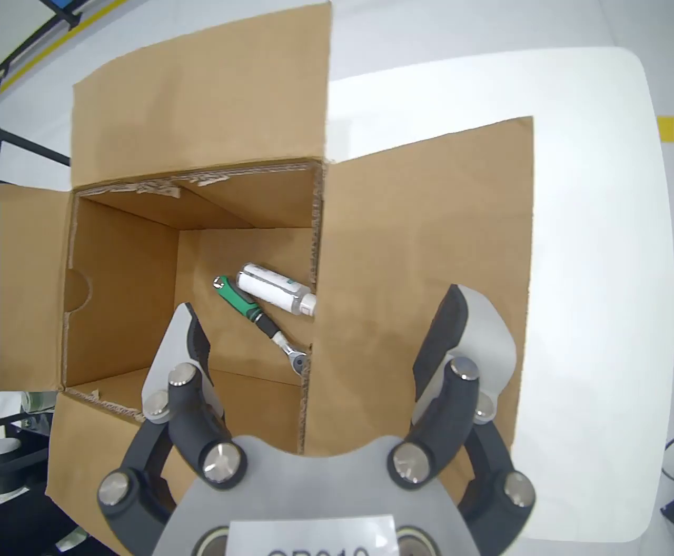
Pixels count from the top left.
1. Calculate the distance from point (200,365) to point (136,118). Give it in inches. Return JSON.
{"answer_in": 10.8}
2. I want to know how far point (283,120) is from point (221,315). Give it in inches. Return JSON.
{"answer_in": 11.4}
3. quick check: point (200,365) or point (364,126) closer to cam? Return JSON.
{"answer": "point (200,365)"}
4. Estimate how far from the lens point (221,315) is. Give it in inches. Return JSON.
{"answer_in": 15.0}
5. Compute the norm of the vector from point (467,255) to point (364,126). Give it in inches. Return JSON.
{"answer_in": 11.2}
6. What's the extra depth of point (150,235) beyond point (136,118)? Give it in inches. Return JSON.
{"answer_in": 5.4}
